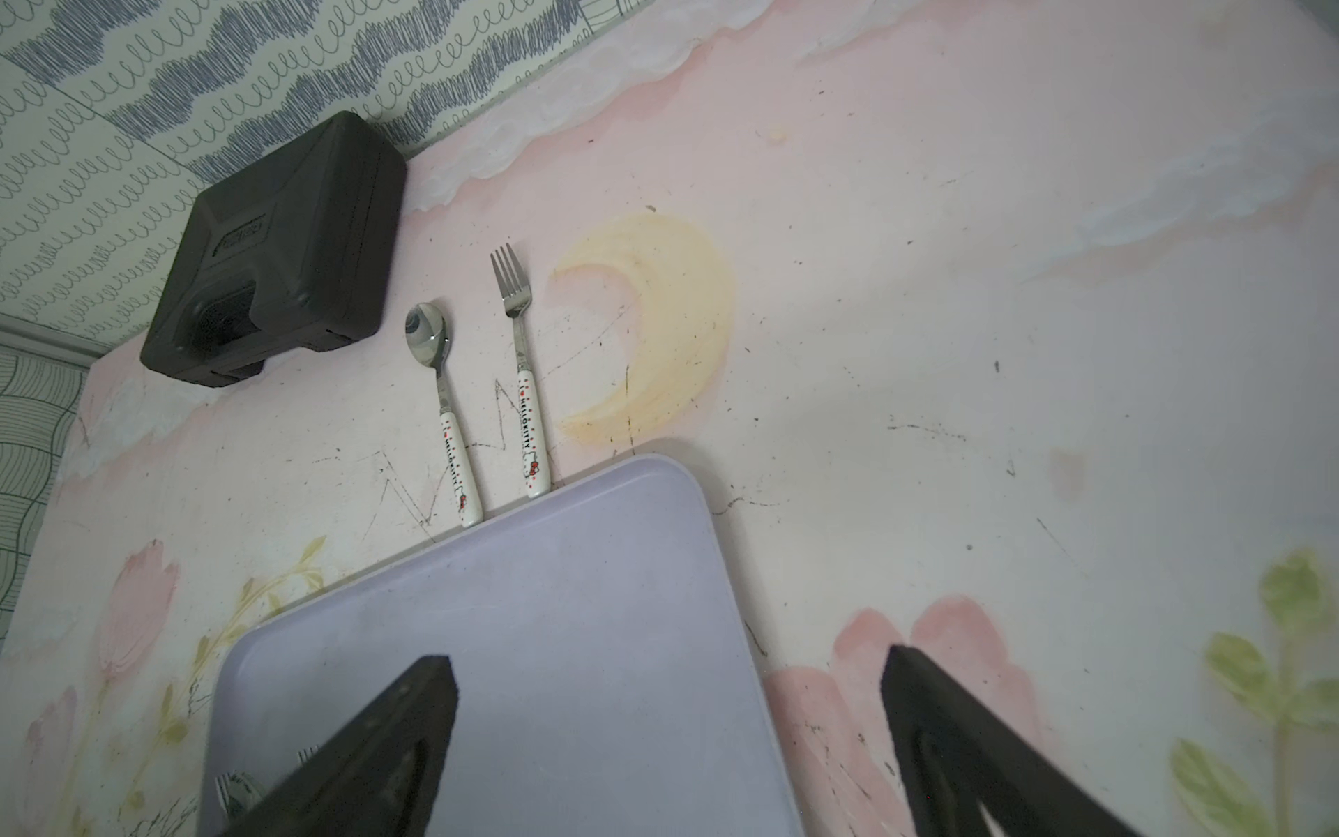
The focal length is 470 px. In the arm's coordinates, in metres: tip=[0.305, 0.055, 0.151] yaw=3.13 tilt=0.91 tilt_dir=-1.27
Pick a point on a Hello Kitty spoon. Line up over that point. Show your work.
Hello Kitty spoon: pixel (427, 336)
Where the gripper would land: (779, 645)
Error right in the picture ~ -0.243 m
Error up in the picture ~ 0.193 m
Picture right, in the arm's axes = (cos(yaw), sin(yaw)) = (cos(3.13), sin(3.13)) = (-1.000, 0.012)
Picture up, in the arm's axes = (-sin(yaw), cos(yaw)) = (-0.012, -1.000)
Move = error right * picture right + error up * picture up = -0.243 * (-1.000, 0.012) + 0.193 * (-0.012, -1.000) = (0.241, -0.196) m
Target = tip + move = (0.305, 0.055) + (0.241, -0.196) = (0.546, -0.141) m
Distance to move = sqrt(0.241**2 + (-0.196)**2) = 0.311 m
Lined up already (within 0.02 m)? 0.311 >= 0.02, so no
